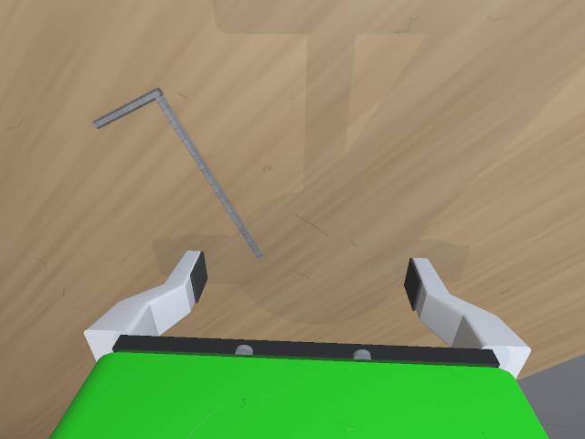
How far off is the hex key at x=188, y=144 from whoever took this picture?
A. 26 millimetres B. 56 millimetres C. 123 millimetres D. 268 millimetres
C
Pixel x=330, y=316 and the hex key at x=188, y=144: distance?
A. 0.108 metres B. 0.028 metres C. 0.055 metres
A
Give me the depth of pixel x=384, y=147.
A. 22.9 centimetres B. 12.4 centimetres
B
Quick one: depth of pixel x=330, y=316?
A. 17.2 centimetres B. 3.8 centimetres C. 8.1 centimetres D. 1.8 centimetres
A
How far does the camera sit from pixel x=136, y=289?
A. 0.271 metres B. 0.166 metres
B
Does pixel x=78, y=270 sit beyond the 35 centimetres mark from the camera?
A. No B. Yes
A
